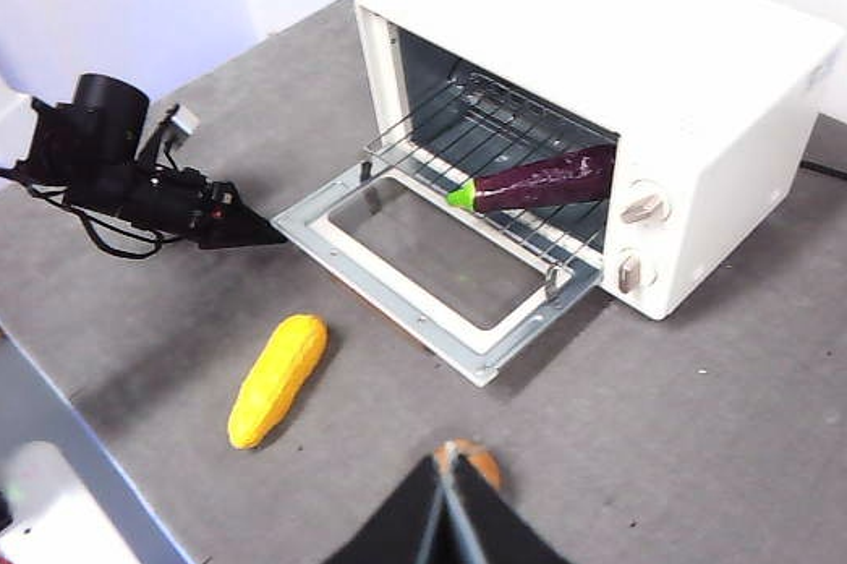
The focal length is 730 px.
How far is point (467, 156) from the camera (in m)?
0.765
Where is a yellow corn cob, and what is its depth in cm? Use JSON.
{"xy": [280, 376], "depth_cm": 62.2}
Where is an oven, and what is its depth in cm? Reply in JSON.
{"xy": [629, 42], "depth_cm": 58.2}
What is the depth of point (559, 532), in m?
0.560
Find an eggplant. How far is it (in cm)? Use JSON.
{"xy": [540, 180], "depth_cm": 62.8}
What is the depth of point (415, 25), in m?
0.626
